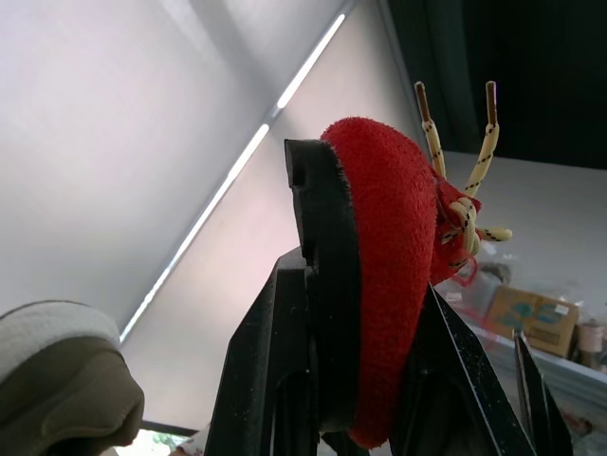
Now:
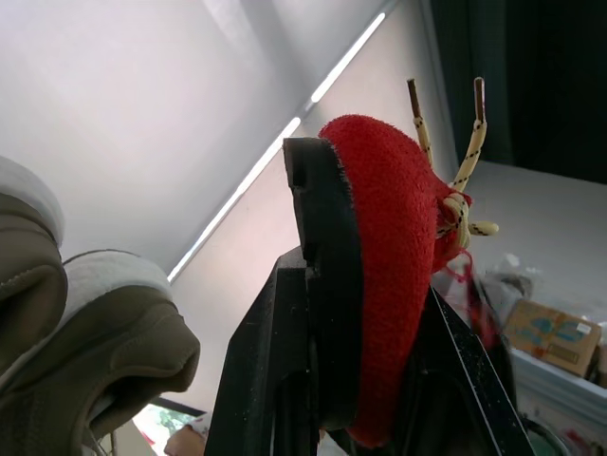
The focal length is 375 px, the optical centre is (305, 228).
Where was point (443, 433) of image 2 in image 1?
on the gripper
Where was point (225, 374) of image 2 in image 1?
on the gripper
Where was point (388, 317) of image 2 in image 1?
on the gripper
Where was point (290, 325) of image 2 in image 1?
on the gripper
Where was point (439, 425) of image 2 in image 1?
on the gripper
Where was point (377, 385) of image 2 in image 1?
on the gripper
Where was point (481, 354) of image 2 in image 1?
on the gripper
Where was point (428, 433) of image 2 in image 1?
on the gripper
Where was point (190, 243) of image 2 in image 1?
[165, 260]
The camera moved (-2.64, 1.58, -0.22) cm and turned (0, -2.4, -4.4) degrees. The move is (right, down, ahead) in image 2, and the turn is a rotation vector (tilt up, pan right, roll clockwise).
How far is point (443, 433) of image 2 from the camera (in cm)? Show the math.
Match in image 1: it moves with the camera, so can't triangulate
Depth by eye ≈ 6.0 cm
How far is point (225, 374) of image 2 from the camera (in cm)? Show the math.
Match in image 1: it moves with the camera, so can't triangulate
Depth by eye ≈ 6.1 cm
